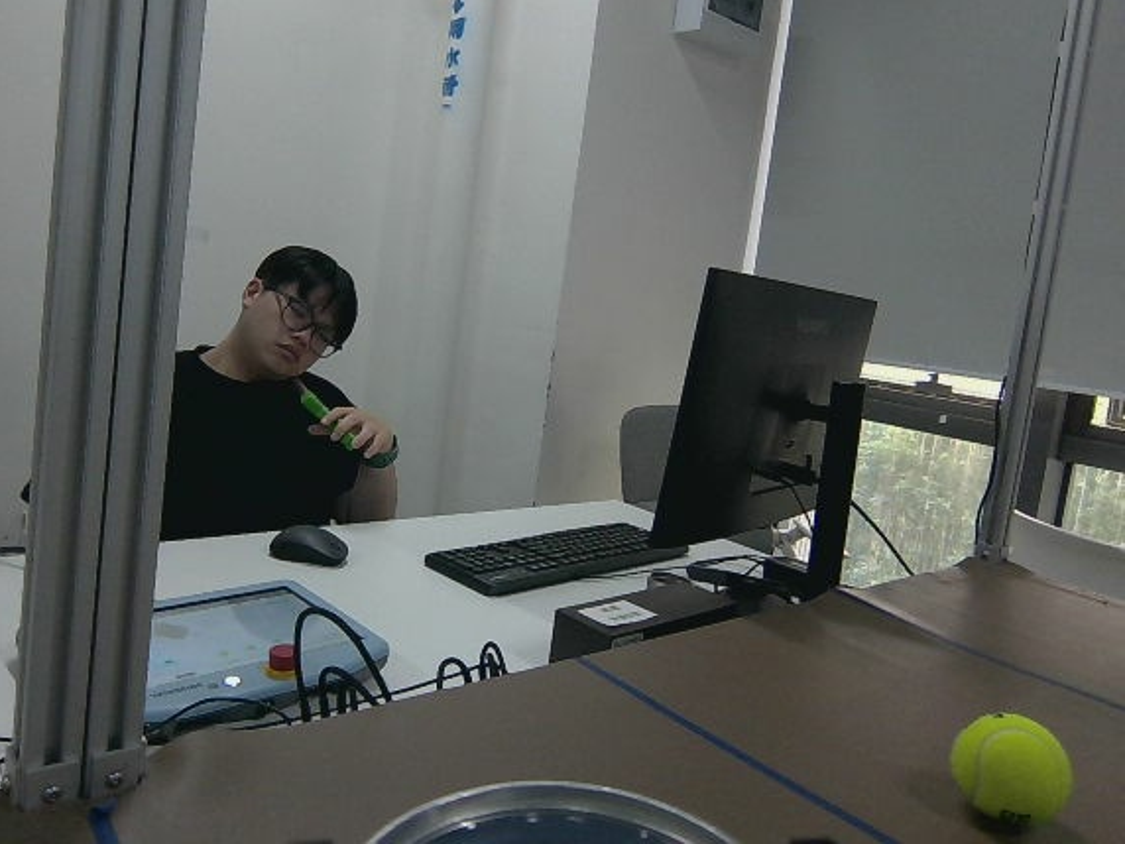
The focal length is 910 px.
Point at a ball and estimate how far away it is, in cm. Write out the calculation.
Pixel: (1013, 770)
Opposite edges: (975, 806), (1048, 732)
Size in pixels = sqrt((1048 - 975)^2 + (806 - 732)^2) = 104 px
True size ≈ 6.6 cm
Depth = focal length * true size / size in pixels = 910 * 6.6 / 104 = 57.8 cm
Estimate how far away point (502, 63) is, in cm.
254.9
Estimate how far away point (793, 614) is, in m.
0.941
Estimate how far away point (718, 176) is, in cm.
271.2
